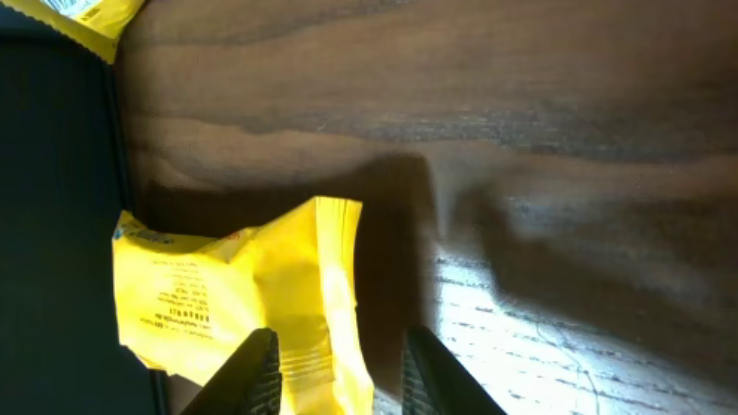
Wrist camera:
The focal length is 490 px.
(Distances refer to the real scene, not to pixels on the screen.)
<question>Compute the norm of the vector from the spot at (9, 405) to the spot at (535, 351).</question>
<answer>It comes to 7.0 in.</answer>
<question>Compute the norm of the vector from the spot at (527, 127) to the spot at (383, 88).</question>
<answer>It comes to 1.3 in.</answer>
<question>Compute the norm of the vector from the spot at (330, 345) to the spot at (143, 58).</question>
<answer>It comes to 4.9 in.</answer>
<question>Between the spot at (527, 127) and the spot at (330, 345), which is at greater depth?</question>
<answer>I'd go with the spot at (330, 345).</answer>
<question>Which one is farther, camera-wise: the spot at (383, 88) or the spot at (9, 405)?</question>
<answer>I think the spot at (9, 405).</answer>
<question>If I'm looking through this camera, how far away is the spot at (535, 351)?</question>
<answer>4.1 in or so.</answer>
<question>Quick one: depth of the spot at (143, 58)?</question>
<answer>That's 6.6 in.</answer>
